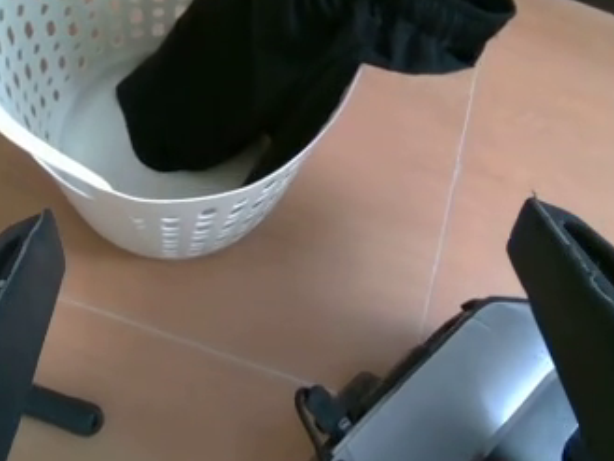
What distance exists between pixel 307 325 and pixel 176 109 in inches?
14.25

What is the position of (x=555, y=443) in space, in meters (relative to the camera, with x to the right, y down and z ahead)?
(0.258, 0.223, 0.658)

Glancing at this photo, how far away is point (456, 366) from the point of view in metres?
0.66

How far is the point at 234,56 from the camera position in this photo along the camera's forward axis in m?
0.73

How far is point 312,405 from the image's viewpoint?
647mm

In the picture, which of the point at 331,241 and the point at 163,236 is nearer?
the point at 163,236

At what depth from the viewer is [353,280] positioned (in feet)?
3.05

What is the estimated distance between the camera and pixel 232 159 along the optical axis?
922mm

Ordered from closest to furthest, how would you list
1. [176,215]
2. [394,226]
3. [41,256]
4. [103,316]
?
1. [41,256]
2. [176,215]
3. [103,316]
4. [394,226]

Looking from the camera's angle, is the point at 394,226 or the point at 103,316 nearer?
the point at 103,316

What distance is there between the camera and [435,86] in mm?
1092

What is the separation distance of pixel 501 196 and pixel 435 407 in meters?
0.51

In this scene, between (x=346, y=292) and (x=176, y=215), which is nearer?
(x=176, y=215)

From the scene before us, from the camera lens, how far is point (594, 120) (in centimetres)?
116.3

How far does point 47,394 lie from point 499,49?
0.96m

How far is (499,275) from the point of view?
996 millimetres

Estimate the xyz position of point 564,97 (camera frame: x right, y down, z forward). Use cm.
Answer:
(46.3, -23.9, 116.5)

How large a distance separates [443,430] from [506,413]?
0.07 metres

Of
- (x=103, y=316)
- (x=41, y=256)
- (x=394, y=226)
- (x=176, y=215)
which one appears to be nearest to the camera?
(x=41, y=256)

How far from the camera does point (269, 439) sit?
2.664 feet

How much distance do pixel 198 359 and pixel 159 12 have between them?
487 mm

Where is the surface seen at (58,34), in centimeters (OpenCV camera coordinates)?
(-31.3, -24.8, 75.1)

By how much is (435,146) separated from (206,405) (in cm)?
57.1
